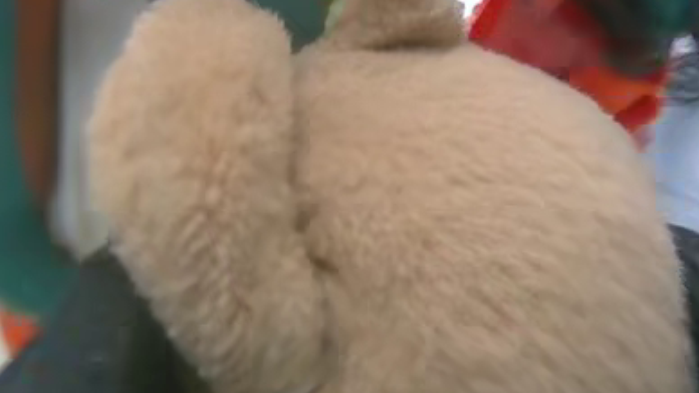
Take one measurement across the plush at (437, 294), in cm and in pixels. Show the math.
Physical size: about 5.1 cm
Endpoints: (175, 347), (674, 248)
Size in the image = sqrt((674 - 175)^2 + (347 - 248)^2) = 509 px
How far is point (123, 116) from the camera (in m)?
0.066
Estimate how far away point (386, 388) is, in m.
0.064
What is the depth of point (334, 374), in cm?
6.6
